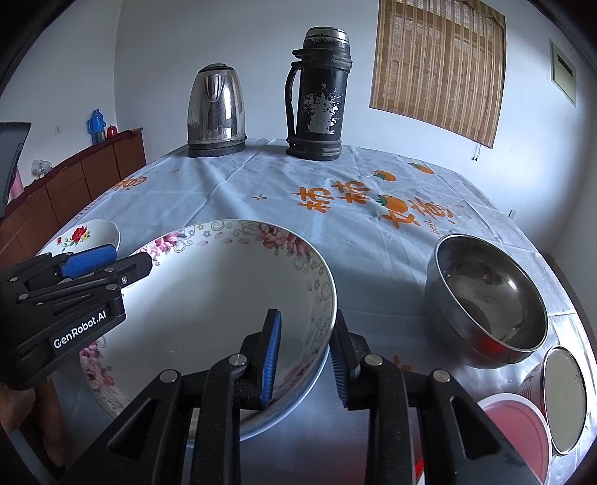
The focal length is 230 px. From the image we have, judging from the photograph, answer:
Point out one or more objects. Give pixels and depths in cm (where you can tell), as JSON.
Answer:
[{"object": "steel bowl", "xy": [485, 295], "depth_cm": 15.0}, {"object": "pink cup", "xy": [515, 429]}, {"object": "white-lined cup", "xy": [563, 396]}]

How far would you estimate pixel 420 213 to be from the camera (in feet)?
1.08

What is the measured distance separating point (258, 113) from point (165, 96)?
3.174 feet

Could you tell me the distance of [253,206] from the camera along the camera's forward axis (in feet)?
0.98

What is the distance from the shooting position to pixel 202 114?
44.1cm

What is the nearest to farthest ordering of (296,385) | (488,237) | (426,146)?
(296,385) < (488,237) < (426,146)

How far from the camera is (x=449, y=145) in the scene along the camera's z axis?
142.2 cm

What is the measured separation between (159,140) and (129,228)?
85.71 inches

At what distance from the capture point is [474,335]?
0.10 meters

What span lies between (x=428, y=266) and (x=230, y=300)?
0.504ft

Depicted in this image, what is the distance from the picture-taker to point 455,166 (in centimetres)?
151.0

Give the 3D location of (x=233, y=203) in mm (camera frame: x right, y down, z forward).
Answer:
(-92, -74, 300)

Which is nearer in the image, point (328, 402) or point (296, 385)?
point (296, 385)

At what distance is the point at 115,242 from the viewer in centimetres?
18.1

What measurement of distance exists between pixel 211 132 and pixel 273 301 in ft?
1.63

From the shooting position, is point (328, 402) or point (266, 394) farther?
point (328, 402)

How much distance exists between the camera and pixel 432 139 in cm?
143.4

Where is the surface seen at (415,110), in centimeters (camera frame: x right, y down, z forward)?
(88.3, -112.7, 134.0)
